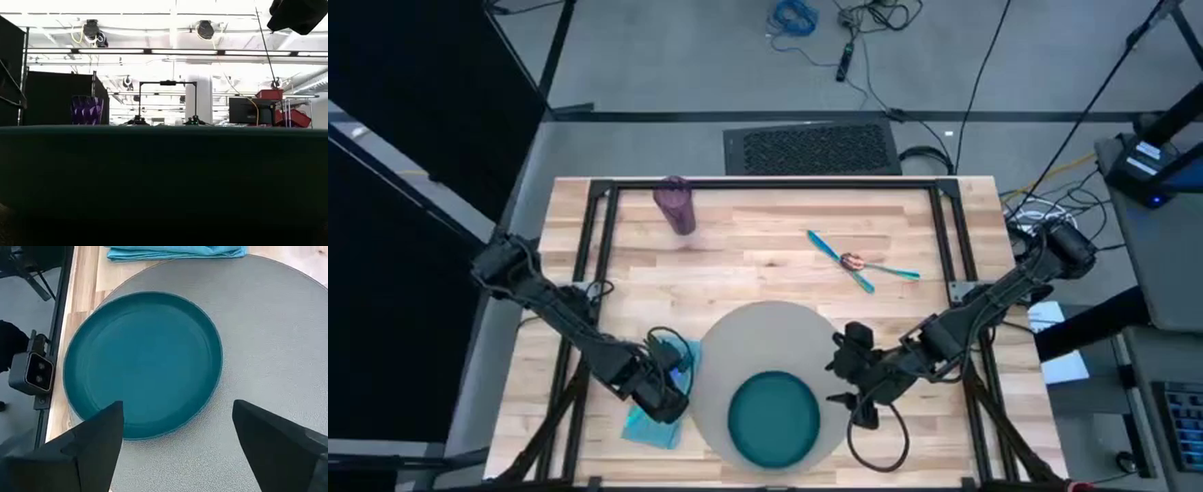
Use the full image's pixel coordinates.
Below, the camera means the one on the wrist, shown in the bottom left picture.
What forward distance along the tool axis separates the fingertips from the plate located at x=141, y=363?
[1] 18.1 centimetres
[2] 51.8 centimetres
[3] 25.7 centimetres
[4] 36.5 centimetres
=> 1
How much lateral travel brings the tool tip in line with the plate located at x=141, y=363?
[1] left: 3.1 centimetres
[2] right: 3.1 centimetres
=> 1
